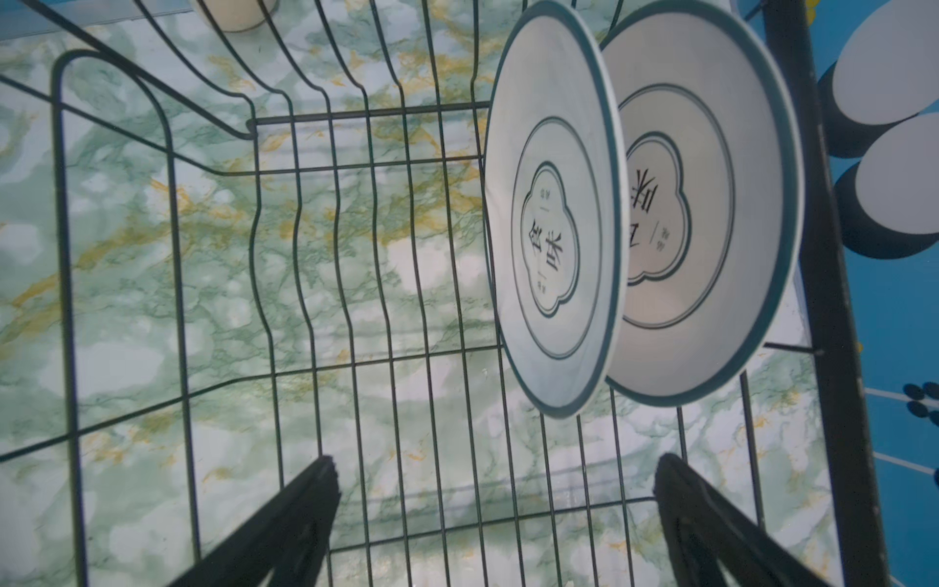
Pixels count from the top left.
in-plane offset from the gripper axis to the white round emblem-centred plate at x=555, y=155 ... right 0.029 m; up 0.072 m
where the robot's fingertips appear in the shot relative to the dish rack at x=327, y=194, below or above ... below
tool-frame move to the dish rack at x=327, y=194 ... left 0.128 m; up 0.035 m; forward 0.196 m
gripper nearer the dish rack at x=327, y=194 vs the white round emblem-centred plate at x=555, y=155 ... the white round emblem-centred plate
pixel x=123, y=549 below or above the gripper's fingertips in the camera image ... below
